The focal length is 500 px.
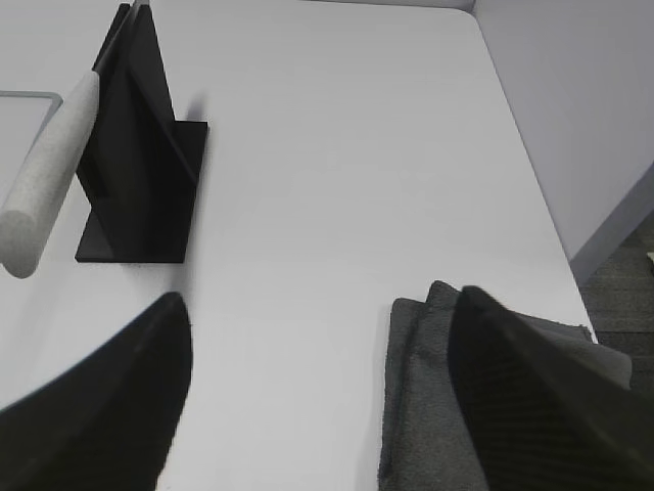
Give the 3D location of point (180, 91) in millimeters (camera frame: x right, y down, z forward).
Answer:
(-150, -136, 508)

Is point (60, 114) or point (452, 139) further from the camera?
point (452, 139)

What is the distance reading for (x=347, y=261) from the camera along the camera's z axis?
394 mm

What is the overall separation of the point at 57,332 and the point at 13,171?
159mm

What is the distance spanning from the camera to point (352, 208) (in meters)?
0.428

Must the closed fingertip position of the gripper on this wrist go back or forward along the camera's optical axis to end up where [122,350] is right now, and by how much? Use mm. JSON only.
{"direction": "back", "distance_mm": 31}

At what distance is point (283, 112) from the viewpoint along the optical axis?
0.499 metres

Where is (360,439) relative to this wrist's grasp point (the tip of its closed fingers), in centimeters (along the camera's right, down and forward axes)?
(2.1, 10.8, 19.4)

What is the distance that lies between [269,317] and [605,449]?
1.019 feet

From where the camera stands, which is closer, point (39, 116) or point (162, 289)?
point (162, 289)

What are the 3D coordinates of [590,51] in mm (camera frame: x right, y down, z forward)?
(207, -138, 400)

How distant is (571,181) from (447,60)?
22.5cm

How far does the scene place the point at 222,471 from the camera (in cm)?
29.9

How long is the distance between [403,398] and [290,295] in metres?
0.110

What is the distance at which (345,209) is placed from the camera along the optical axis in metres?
0.427

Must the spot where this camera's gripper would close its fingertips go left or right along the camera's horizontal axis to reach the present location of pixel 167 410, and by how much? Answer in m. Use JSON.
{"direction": "left", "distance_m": 0.032}

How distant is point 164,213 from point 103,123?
0.117m

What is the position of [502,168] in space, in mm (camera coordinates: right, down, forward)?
(162, -54, 471)

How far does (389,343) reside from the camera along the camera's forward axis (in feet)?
1.138

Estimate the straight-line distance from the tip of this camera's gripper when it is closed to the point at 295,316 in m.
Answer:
0.245

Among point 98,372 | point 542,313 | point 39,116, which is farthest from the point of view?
point 39,116

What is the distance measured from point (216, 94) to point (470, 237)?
0.940ft

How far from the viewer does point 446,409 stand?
316mm

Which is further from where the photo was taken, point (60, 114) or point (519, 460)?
point (60, 114)

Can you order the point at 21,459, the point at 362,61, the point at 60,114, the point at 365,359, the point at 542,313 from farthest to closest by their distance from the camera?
the point at 362,61
the point at 542,313
the point at 365,359
the point at 60,114
the point at 21,459

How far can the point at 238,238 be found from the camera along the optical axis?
0.401m

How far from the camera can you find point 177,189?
1.375 ft
